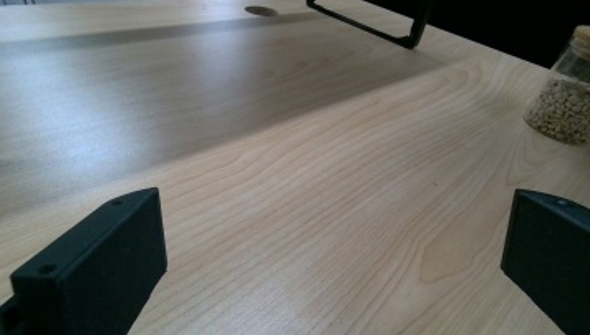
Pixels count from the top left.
Q1. what is distance of the spot at (158, 251) to the camera
Use inches. Don't use digits.
A1. four inches

Q2. distance from camera to the spot at (254, 133) (inches)? Don't use digits.
A2. eleven inches

Q3. What's the length of the vector from the spot at (135, 120) to the spot at (106, 55) (inches)? Don't use digits.
A3. five inches

Q4. Depth ordering question: the spot at (207, 140) in front of the spot at (106, 55) relative to the camera? Write 1 for yes and 0 for no.
A4. 1

Q5. i need the depth for the spot at (135, 120)
Use inches. Don't use digits.
A5. ten inches

Q6. For this image, determine the depth of the spot at (239, 65). Use inches. Don't use digits.
A6. fourteen inches

